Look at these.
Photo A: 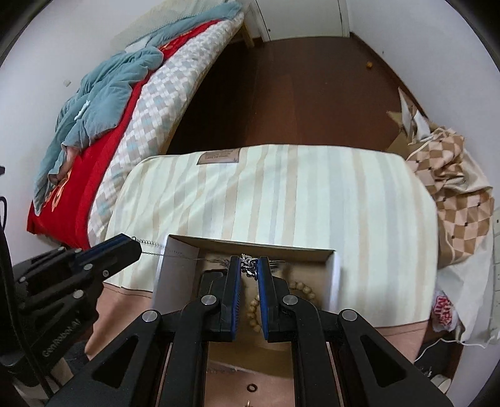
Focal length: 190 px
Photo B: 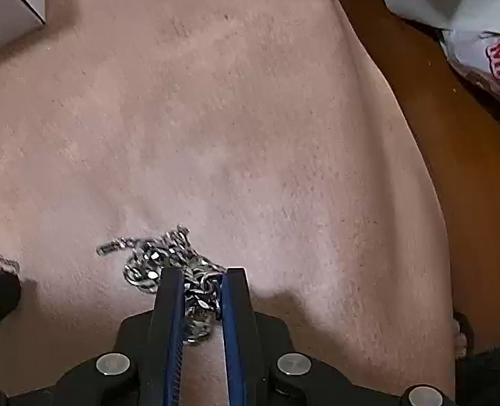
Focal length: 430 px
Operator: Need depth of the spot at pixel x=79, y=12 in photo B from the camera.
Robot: ~20.5 centimetres
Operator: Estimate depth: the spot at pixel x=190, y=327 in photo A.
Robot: ~6.3 centimetres
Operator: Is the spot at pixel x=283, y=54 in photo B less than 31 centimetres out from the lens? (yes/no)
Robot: yes
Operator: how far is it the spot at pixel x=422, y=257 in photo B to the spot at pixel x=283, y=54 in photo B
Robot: ~10.3 centimetres
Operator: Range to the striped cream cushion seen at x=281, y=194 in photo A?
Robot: ~25.6 centimetres
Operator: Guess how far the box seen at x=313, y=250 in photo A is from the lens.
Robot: ~15.6 centimetres
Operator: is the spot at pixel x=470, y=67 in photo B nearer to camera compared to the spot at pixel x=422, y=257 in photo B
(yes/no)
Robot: no
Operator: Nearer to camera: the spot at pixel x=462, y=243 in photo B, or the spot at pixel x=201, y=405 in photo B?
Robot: the spot at pixel x=201, y=405 in photo B
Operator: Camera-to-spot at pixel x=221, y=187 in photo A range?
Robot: ~28.2 centimetres
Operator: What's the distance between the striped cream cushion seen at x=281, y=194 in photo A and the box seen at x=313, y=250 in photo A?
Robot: ~11.5 centimetres
